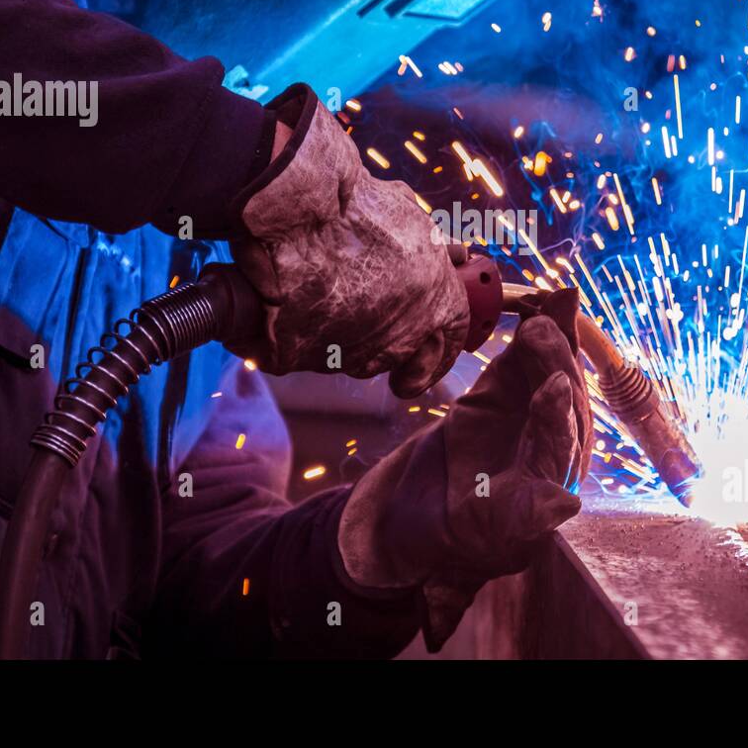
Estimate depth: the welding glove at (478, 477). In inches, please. around 40.1 inches
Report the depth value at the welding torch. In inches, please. around 34.9 inches
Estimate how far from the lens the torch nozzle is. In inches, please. around 42.0 inches
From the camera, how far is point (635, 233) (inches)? around 55.7 inches
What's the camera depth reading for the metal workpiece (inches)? around 38.6 inches
